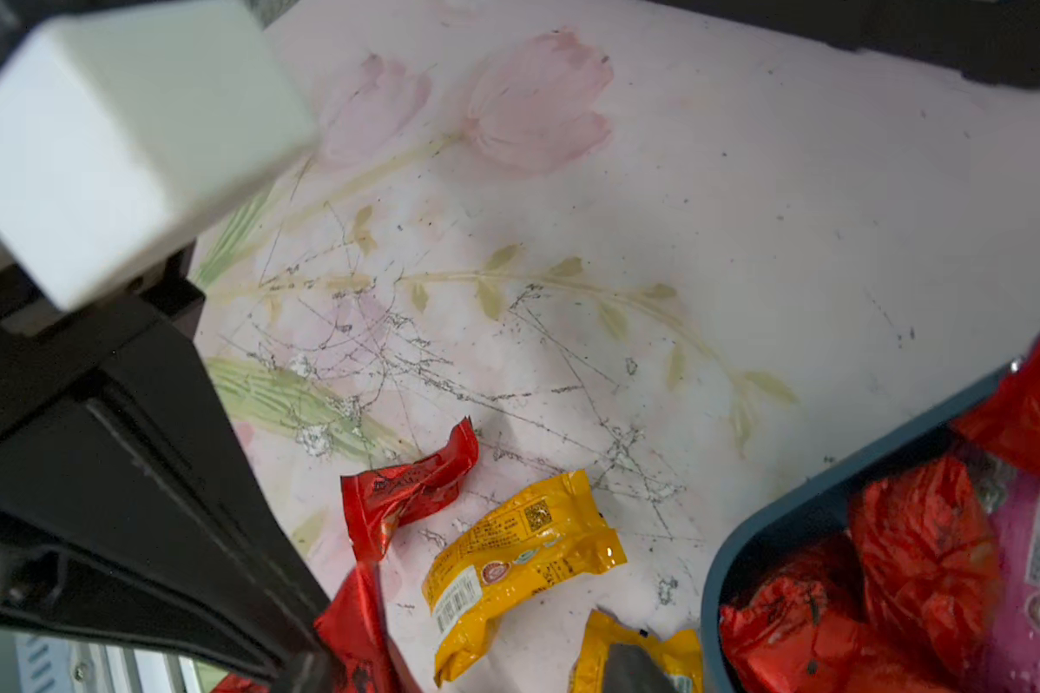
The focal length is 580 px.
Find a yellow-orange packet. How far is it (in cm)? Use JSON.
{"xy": [543, 538], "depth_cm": 28.3}
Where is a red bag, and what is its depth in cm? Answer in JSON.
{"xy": [392, 495], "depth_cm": 31.8}
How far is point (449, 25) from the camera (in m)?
0.45
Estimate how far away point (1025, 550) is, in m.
0.22
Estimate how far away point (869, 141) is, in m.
0.33
